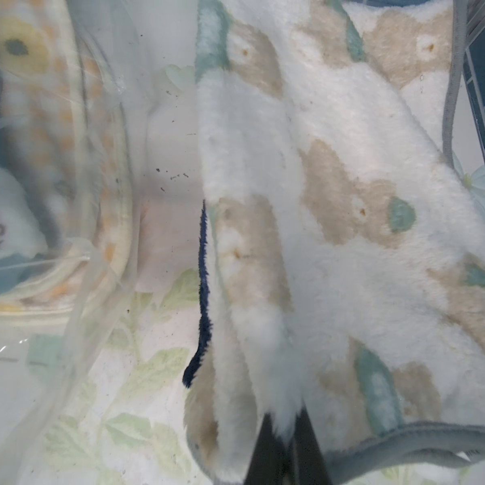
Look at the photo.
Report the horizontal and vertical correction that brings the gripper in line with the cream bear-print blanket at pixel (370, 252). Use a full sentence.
Depth aside, aligning with the cream bear-print blanket at pixel (370, 252) needs a move of 2.2 inches to the right and 0.4 inches up.
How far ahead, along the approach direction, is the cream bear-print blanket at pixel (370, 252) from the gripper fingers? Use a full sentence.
The forward offset of the cream bear-print blanket at pixel (370, 252) from the gripper's fingertips along the tool axis is 3.5 inches.
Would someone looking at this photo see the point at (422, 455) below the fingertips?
Yes.
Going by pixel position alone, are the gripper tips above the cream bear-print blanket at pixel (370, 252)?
No.
